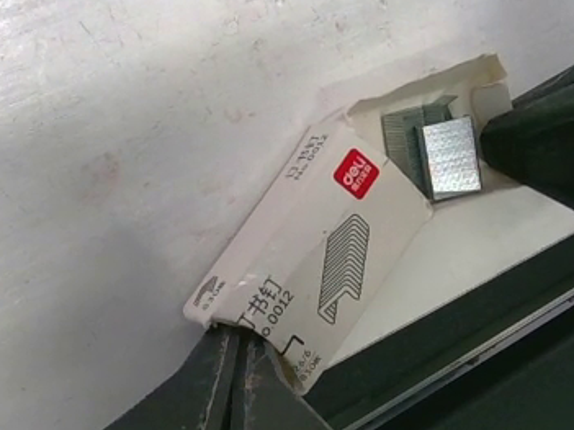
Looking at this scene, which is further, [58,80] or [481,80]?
[481,80]

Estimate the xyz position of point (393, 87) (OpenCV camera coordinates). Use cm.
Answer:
(2.6, -3.1, 15.9)

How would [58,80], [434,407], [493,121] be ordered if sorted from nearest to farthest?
1. [58,80]
2. [493,121]
3. [434,407]

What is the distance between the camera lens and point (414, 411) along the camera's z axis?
0.183 m

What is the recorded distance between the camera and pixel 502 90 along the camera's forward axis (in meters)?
0.163

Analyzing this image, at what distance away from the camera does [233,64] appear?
14.2 cm

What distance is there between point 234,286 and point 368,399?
6.6cm

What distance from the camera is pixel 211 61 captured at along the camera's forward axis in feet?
0.459

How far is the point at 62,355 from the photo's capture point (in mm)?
135

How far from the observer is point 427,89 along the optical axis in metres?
0.161

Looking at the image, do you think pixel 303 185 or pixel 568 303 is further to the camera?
pixel 568 303

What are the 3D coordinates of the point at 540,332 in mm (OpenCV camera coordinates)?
(78, 36, 198)

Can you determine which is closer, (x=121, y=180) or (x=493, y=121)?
(x=121, y=180)

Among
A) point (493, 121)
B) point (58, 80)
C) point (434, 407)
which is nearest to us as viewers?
point (58, 80)

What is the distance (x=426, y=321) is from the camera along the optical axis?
17.5cm

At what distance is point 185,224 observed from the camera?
14.2 cm

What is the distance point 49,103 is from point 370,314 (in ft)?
0.301

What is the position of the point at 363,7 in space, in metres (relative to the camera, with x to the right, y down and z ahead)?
(0.018, -0.048, 0.153)

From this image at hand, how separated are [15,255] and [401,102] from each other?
0.095 m

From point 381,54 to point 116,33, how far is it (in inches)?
2.45

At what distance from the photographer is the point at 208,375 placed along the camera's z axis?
0.105 metres
